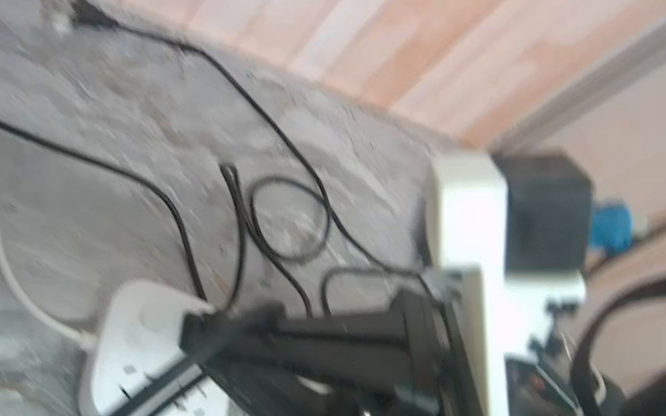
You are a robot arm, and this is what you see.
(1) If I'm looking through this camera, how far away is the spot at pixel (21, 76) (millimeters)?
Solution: 390 mm from the camera.
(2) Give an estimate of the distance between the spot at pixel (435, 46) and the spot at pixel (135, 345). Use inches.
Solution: Approximately 21.6 in.
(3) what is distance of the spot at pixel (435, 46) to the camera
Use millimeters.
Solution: 717 mm, roughly.
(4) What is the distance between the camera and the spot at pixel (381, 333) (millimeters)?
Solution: It's 208 mm away.
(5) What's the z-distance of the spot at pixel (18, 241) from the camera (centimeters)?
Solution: About 33.5 cm from the camera.
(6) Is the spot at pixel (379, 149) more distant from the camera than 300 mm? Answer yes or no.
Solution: yes
